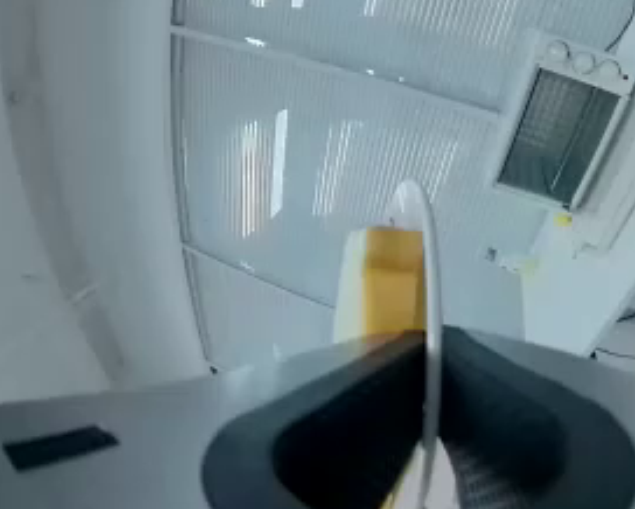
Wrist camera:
- Which sits in front relative to the camera, pixel 113,304 or pixel 323,5? Tell me briefly.
- Pixel 323,5.
- For this image, determine the depth of pixel 264,150. Use centimeters. Tell me briefly.
- Roughly 152.1 centimeters.
- how far is it pixel 113,304 to pixel 323,5
Use centimeters. Tell me briefly.
- roughly 304.1 centimeters
- What's the camera's distance to pixel 510,122, in centimeters? Tell me briefly.
- Around 76.6 centimeters.
- Work out how far pixel 187,218 is from the camera's viewpoint. Use centimeters. Tell me briefly.
- Maybe 203.2 centimeters.
- Need depth of pixel 598,45 from the camera. Use centimeters. Answer in a sentence.
- Its depth is about 71.1 centimeters.
